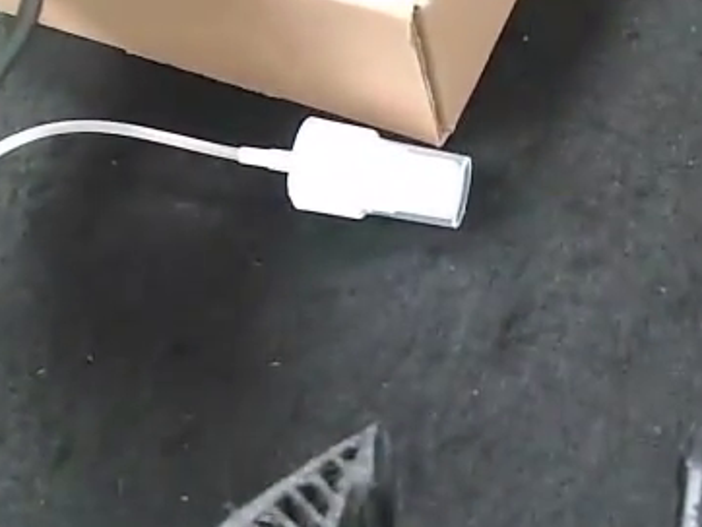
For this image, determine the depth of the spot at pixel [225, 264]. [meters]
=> The spot at pixel [225, 264] sits about 0.251 meters away.
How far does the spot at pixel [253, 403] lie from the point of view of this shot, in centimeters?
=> I'd estimate 23.3 centimeters.
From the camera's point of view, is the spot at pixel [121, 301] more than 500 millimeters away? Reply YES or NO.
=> NO.
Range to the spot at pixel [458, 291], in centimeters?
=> Estimated at 23.0 centimeters.
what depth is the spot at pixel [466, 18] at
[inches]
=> Somewhere near 8.8 inches.
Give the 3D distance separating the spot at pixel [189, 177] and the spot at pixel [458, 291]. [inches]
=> I'd say 3.5 inches.
